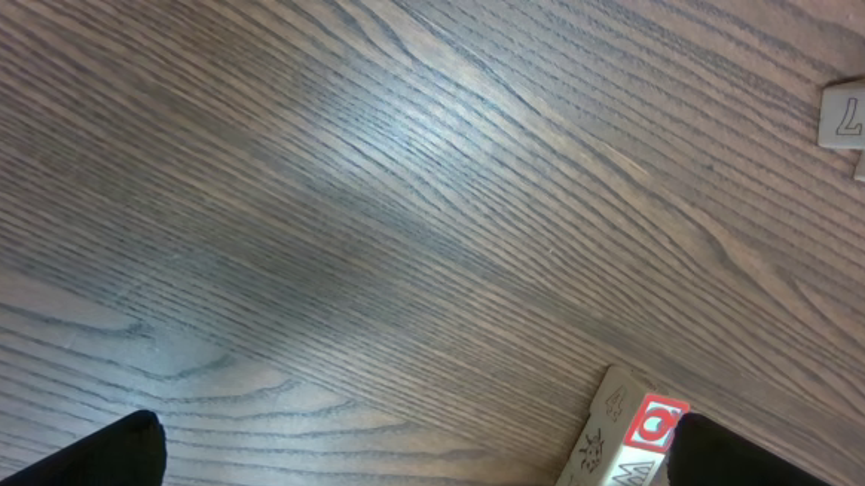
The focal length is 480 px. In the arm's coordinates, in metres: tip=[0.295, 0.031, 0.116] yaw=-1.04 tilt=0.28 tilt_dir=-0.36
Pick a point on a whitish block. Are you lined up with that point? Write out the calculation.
Whitish block: at (852, 101)
Going straight down, the gripper lands at: (346, 267)
Error right in the image ≈ 0.241 m
Error up in the image ≈ 0.074 m
Image right, in the arm's axes = (cos(yaw), sin(yaw)) = (cos(-1.04), sin(-1.04)) = (0.506, -0.862)
Image up, in the arm's axes = (-sin(yaw), cos(yaw)) = (0.862, 0.506)
Move = error right × image right + error up × image up = 0.241 × (0.506, -0.862) + 0.074 × (0.862, 0.506) = (0.186, -0.170) m
Goal = tip + move = (0.295, 0.031) + (0.186, -0.170) = (0.481, -0.139) m
Distance to move = √(0.186² + (-0.170)²) = 0.252 m
Lined up (within 0.02 m)? 0.252 ≥ 0.02, so no
